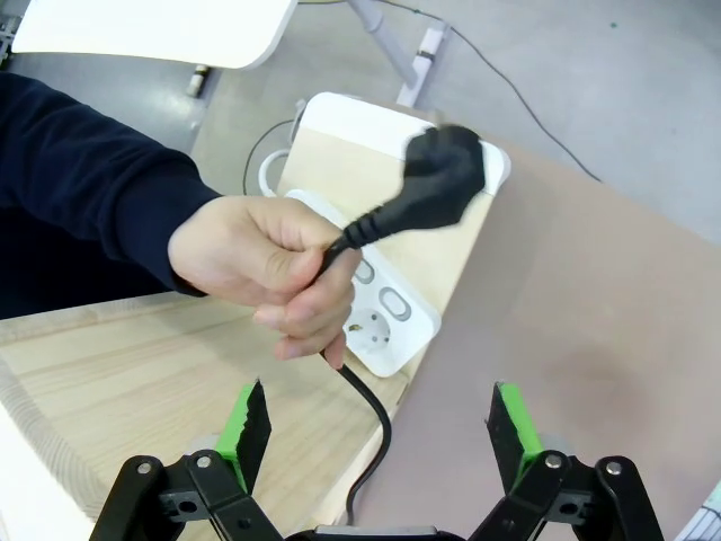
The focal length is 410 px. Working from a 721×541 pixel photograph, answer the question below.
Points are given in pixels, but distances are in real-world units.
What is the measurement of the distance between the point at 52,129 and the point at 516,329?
0.459 metres

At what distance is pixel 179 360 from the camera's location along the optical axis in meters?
0.244

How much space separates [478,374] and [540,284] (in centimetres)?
11.0

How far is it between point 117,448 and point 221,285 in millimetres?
108

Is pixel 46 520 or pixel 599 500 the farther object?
pixel 46 520

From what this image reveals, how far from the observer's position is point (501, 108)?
119.0cm

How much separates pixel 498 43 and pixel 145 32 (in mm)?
1111

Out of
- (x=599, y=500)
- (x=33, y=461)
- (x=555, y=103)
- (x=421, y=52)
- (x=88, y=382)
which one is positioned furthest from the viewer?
(x=421, y=52)

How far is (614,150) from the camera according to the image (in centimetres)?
106.9

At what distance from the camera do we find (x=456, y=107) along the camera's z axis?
4.073 feet

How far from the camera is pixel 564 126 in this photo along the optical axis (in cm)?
112.1

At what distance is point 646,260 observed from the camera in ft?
1.083

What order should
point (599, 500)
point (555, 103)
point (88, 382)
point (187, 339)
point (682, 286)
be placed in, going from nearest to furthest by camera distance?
point (599, 500)
point (88, 382)
point (187, 339)
point (682, 286)
point (555, 103)

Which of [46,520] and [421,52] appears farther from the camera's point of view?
[421,52]

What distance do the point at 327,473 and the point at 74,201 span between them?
251 millimetres

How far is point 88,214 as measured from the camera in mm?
242

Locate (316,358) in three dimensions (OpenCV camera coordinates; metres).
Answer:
(-0.038, 0.065, 0.332)

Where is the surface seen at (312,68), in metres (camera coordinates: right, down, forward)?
(-0.196, -0.853, 1.477)

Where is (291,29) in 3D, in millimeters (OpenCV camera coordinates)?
(-300, -1073, 1496)

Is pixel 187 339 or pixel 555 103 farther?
pixel 555 103

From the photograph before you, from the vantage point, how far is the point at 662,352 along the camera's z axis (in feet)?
1.074

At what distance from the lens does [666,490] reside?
1.066 feet

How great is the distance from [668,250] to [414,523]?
1.374 feet
